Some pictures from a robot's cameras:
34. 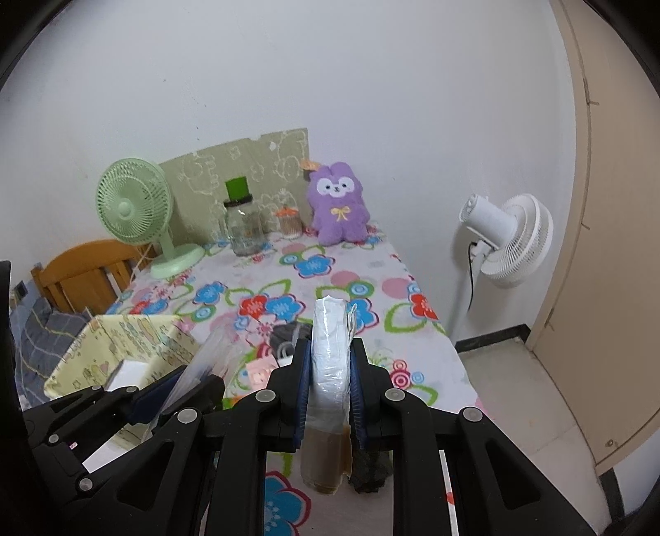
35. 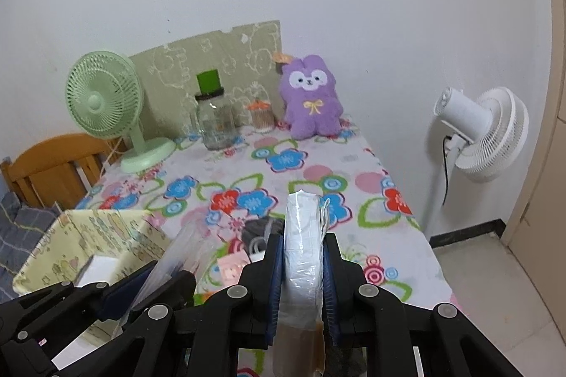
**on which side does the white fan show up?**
right

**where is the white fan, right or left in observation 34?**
right

